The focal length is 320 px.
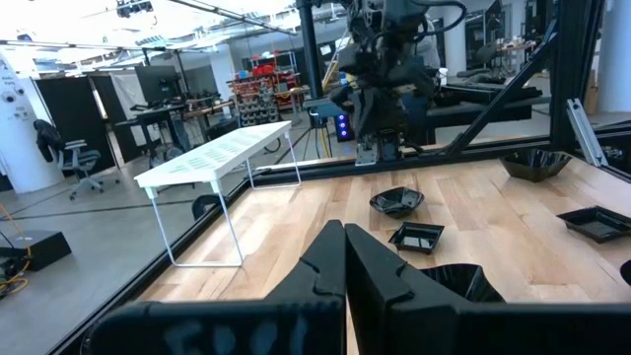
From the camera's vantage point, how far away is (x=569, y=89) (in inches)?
22.79

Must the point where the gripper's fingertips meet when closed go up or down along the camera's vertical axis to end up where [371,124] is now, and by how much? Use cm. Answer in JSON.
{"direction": "up", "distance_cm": 10.7}

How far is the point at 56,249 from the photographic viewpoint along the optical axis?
2761 mm

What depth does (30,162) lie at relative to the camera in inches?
168.45

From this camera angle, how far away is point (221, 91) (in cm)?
434.7

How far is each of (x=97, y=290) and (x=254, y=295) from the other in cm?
214.2

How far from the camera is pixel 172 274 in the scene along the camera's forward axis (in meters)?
0.482

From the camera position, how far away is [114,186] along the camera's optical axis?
13.331 feet

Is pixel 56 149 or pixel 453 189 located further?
pixel 56 149

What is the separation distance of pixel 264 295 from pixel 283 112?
3.936 metres

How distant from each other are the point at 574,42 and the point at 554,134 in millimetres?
163

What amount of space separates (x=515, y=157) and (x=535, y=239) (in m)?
0.252

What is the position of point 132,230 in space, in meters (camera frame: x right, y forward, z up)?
(-1.636, 2.792, -0.438)

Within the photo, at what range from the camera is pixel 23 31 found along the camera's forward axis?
4.017m

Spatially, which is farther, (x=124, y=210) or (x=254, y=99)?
(x=254, y=99)

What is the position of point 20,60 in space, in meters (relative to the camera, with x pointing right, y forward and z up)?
(-3.844, 4.082, 1.543)

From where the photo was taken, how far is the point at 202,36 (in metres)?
4.367

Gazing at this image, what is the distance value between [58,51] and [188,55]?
169.3cm

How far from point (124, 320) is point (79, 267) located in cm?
303.1

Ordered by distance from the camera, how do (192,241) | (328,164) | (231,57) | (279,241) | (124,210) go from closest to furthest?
(279,241) → (192,241) → (328,164) → (124,210) → (231,57)

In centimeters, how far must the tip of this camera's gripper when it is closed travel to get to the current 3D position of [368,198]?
46.9

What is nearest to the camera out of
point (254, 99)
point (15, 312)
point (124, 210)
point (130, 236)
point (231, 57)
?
point (15, 312)

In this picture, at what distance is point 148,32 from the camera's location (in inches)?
169.43

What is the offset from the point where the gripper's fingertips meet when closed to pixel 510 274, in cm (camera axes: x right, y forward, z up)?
(19.1, 22.3, -8.0)

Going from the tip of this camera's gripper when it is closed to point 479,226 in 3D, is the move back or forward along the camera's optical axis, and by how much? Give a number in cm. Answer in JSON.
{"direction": "forward", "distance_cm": 31.2}

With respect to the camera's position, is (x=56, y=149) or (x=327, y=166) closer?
(x=327, y=166)

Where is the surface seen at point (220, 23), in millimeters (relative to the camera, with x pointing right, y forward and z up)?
(-1338, 4327, 2143)
